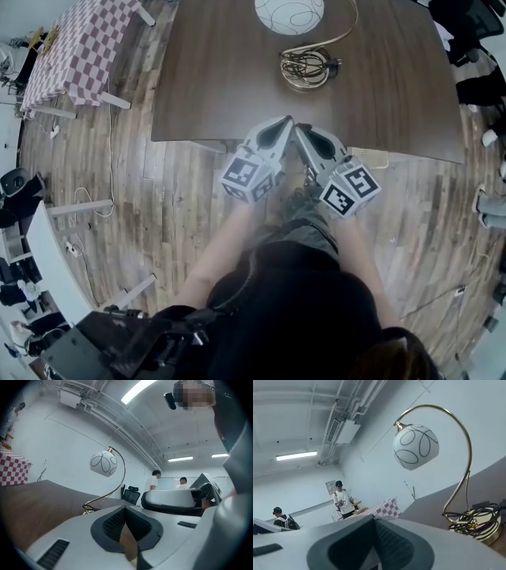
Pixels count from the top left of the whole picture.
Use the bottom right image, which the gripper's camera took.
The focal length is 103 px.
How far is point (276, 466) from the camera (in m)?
2.818
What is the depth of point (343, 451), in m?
4.277
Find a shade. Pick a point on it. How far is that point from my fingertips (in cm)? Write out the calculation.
Where the fingertips would meet: pixel (367, 512), depth ≈ 10.7 cm
Shade: pixel (414, 446), depth ≈ 21.8 cm
Forward = object depth - fingertip depth = 21.8 - 10.7 = 11.1 cm
Right of the fingertips ≈ 9.8 cm
Down from the fingertips ≈ -8.9 cm
Total distance = √(forward² + right² + down²) = √(11.1² + 9.8² + (-8.9)²) = 17.3 cm
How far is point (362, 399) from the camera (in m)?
1.968
